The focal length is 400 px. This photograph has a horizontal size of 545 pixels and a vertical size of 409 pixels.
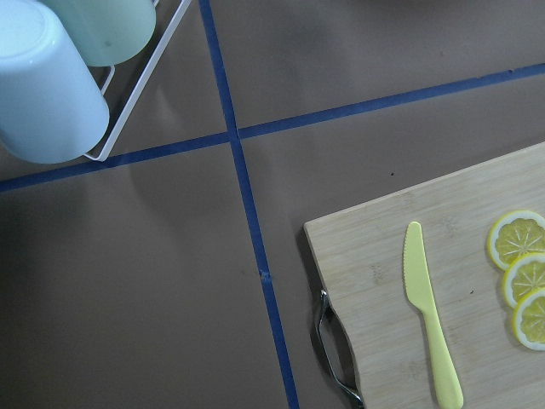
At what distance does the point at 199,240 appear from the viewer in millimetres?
374

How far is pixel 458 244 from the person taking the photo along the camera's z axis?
36.3cm

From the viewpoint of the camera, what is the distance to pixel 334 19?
1.223ft

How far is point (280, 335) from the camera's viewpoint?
14.74 inches

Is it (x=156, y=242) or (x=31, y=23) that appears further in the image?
(x=156, y=242)

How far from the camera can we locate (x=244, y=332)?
1.228ft

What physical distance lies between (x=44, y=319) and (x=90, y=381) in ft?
0.240

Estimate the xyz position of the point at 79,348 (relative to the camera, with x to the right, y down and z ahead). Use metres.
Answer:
(-0.183, 0.134, 0.374)

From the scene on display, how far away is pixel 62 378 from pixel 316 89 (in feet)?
1.193

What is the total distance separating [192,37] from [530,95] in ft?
1.062

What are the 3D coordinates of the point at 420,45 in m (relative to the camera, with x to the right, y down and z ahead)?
(0.139, -0.152, 0.373)

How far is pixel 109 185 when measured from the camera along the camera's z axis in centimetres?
37.3

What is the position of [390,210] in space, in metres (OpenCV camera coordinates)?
(0.108, 0.004, 0.363)

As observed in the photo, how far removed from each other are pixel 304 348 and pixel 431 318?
0.394ft

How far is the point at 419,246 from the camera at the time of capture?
36.2 centimetres

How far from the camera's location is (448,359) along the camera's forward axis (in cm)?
36.3

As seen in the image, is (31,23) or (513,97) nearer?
(31,23)

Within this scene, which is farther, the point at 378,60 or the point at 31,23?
the point at 378,60

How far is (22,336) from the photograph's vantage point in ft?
1.226

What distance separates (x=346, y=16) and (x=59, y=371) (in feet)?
1.416

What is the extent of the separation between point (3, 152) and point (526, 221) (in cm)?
48.9
